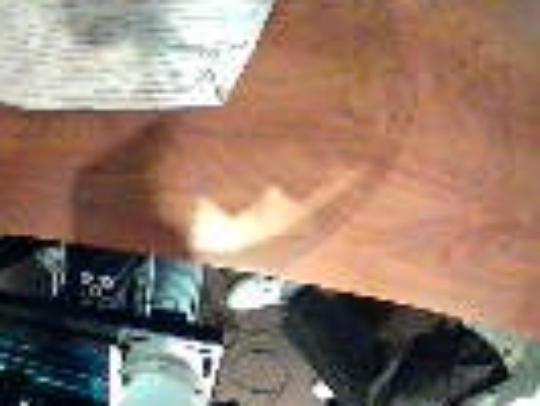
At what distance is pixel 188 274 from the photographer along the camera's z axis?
69.3 cm

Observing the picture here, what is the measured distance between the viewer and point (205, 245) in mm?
267

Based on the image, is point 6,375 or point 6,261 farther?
point 6,261

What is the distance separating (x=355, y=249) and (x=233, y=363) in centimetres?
101.5

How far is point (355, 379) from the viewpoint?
56.2 cm

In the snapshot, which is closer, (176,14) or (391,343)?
(176,14)

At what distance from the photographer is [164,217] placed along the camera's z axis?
25.9 cm

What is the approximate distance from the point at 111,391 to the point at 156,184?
29.3cm

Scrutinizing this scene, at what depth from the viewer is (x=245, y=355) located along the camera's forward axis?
1.098 metres

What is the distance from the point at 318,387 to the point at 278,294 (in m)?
0.441

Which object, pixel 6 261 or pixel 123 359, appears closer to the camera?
pixel 123 359

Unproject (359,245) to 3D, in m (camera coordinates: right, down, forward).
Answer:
(0.080, 0.035, 0.285)

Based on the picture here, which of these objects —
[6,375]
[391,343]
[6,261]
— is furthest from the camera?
[391,343]

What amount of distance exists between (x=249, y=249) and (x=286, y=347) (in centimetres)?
97.9

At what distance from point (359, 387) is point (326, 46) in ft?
1.845

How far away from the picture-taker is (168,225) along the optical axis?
260 millimetres

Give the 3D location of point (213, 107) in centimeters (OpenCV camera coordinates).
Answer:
(-4.2, -7.9, 25.6)

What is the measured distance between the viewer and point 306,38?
26.1cm

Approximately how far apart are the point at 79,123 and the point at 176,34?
4.44 inches

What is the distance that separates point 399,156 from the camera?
28.1 cm

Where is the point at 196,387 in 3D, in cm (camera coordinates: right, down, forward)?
(-7.8, 22.6, 32.7)

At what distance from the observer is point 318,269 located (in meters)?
0.283

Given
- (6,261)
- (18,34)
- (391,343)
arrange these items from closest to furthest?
1. (18,34)
2. (6,261)
3. (391,343)
